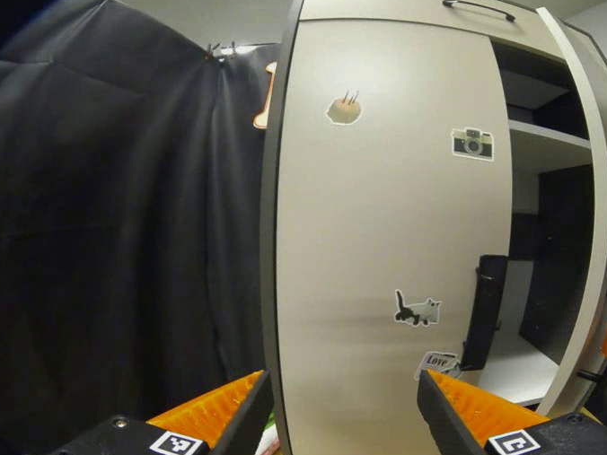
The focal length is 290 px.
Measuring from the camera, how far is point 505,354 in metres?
0.409

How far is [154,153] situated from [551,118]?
891mm

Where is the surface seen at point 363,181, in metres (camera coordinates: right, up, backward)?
(0.056, 0.051, -0.270)

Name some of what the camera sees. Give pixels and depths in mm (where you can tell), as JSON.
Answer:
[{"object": "pale double-door shoe cabinet", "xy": [381, 4]}, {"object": "black vertical handle", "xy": [479, 310], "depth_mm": 223}]

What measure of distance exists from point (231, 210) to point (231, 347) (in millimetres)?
501

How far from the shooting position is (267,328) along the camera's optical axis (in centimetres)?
29.2

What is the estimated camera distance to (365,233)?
0.273 m

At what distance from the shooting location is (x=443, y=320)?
0.870 feet

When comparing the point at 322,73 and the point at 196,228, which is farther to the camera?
the point at 196,228

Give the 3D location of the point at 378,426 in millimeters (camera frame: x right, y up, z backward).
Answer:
(90, -303, -289)

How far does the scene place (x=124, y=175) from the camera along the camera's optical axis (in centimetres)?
54.4

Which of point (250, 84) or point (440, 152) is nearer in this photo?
point (440, 152)

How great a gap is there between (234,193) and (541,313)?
85.8cm

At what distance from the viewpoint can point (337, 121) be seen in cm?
27.0

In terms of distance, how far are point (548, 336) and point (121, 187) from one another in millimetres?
956

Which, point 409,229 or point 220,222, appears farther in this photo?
point 220,222

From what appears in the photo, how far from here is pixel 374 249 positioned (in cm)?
27.2

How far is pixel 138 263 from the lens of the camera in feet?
1.921
